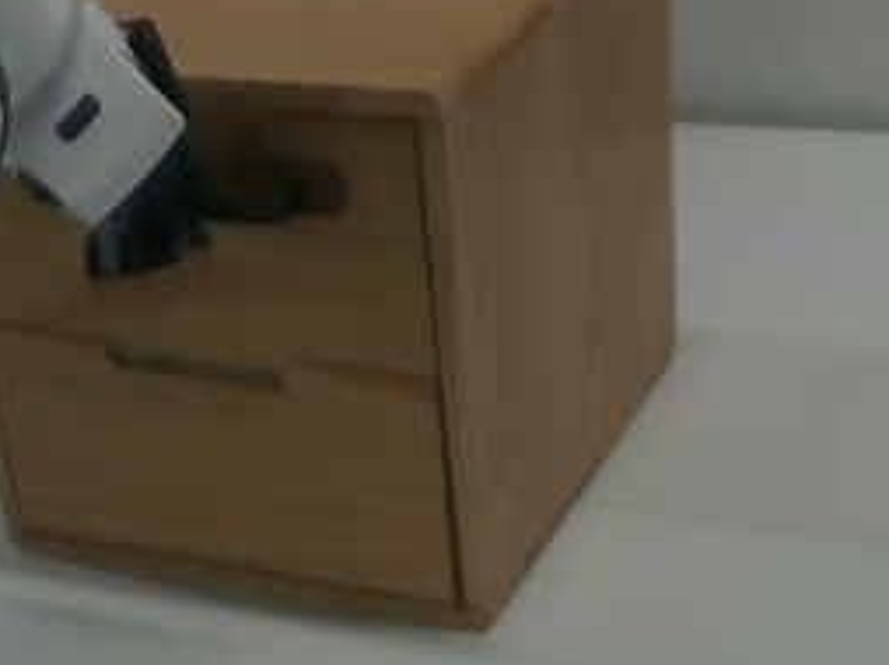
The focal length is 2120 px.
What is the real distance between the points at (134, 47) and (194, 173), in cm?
8.3
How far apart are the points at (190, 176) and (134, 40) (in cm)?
9.0
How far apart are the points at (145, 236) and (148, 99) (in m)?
0.172
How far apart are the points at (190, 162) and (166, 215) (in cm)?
5.2
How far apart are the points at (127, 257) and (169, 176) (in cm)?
11.3
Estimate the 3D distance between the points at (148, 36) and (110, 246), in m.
0.114
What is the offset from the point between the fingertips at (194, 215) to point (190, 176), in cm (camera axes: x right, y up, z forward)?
-0.1, 1.8, -1.1
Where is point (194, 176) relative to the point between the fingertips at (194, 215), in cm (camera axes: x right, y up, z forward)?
0.0, 1.8, -1.2
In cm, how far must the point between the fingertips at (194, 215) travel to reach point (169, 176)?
2.5
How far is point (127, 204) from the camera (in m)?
1.031
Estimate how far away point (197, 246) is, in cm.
111.9
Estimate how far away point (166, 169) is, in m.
1.114
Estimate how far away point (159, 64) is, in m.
1.069
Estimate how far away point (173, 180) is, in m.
1.127
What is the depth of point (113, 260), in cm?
103.0
